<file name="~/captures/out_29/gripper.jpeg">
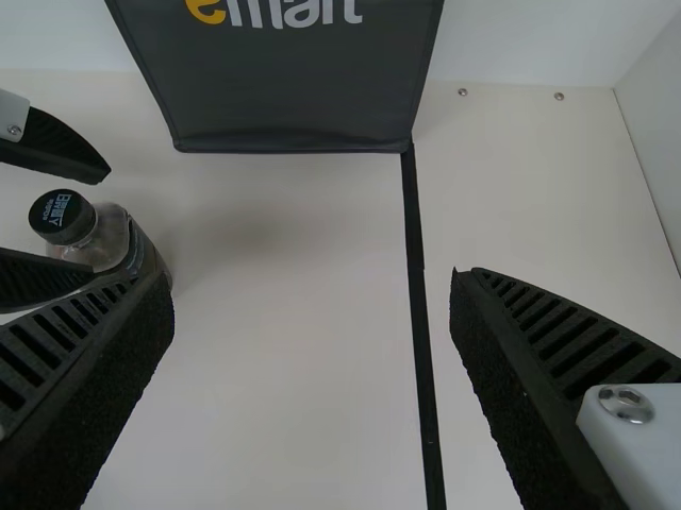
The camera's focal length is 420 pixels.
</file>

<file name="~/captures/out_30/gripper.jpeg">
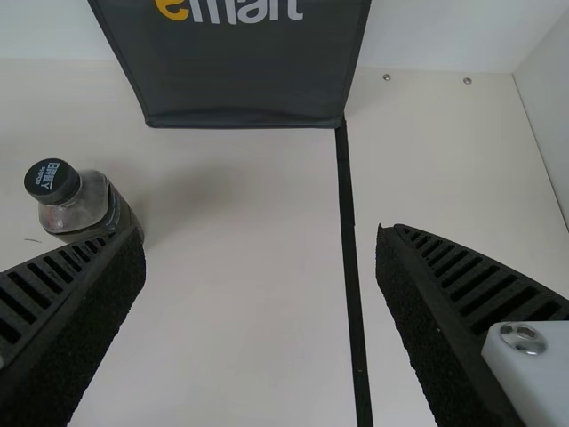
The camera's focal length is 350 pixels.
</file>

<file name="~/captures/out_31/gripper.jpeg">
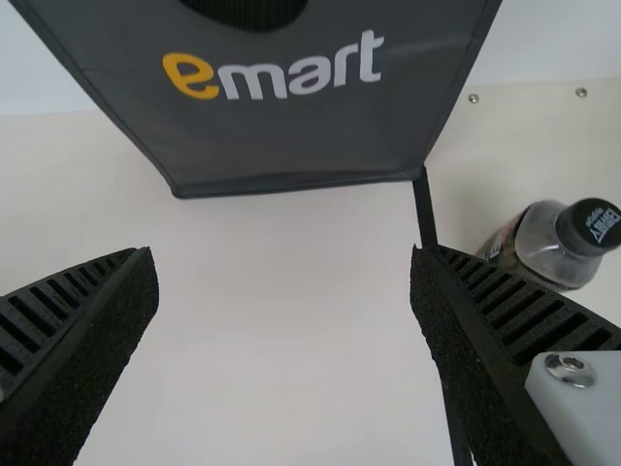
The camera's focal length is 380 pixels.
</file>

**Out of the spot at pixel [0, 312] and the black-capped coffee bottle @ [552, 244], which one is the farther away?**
black-capped coffee bottle @ [552, 244]

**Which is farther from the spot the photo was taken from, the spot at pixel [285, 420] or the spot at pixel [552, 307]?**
spot at pixel [285, 420]

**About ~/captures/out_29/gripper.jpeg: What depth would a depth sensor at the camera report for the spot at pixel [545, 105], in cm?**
58.3

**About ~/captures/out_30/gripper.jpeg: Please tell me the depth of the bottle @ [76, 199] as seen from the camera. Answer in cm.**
32.2

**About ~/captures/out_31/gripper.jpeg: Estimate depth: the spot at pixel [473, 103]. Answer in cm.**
48.8

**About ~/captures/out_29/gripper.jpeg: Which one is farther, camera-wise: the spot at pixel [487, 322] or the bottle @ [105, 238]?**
bottle @ [105, 238]

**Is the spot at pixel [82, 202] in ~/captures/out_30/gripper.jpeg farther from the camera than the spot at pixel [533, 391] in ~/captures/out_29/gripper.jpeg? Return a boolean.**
True

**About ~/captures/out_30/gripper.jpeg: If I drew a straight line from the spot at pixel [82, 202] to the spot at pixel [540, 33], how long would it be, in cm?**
67.0

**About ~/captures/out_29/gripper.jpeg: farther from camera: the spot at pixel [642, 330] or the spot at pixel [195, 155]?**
spot at pixel [195, 155]

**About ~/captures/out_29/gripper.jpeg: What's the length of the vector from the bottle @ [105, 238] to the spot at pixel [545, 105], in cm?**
57.3

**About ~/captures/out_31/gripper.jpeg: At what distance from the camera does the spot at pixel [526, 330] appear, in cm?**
7.8

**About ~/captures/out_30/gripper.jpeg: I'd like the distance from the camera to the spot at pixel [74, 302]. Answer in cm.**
7.7

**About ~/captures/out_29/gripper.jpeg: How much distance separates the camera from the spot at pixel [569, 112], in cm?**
58.0

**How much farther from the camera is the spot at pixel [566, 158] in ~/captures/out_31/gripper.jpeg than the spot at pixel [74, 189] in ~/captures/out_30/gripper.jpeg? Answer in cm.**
14.5

